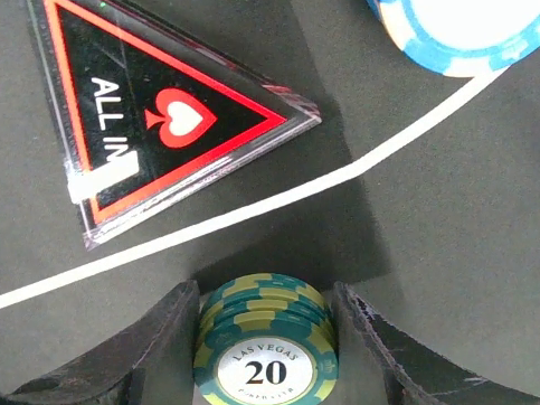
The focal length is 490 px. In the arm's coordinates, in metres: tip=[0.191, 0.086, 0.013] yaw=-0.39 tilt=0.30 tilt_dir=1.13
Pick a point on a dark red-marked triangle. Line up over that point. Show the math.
Dark red-marked triangle: pixel (169, 116)
Where the gripper would land: (265, 322)
Error right in the image ≈ -0.022 m
Error up in the image ≈ 0.064 m
Image right, in the arm's axes = (cos(yaw), sin(yaw)) = (cos(-0.39), sin(-0.39)) = (0.925, -0.380)
Image up, in the arm's axes = (-sin(yaw), cos(yaw)) = (0.380, 0.925)
Move = error right * image right + error up * image up = -0.022 * (0.925, -0.380) + 0.064 * (0.380, 0.925) = (0.004, 0.068) m
New position = tip + move = (0.191, 0.086) + (0.004, 0.068) = (0.195, 0.154) m
Distance to move = sqrt(0.004^2 + 0.068^2) = 0.068 m
Lined up already (within 0.02 m)? 0.068 >= 0.02, so no
